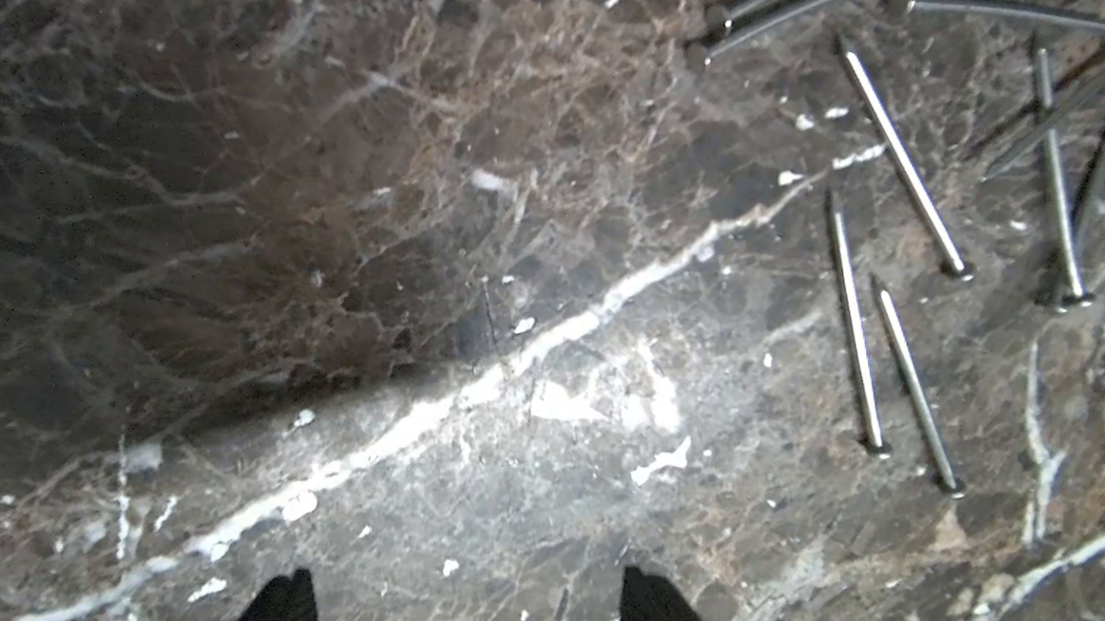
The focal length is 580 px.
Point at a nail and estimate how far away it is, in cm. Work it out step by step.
Pixel: (959, 268)
Endpoints: (837, 42), (964, 280)
Span in the image = sqrt((964 - 837)^2 + (280 - 42)^2) = 270 px
Actual span: about 7.4 cm
Distance from the camera = focal length * actual span / span in the image = 580 * 7.4 / 270 = 15.9 cm
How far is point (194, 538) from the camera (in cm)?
13.3
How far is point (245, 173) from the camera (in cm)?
12.0
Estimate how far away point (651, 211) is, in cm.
14.1
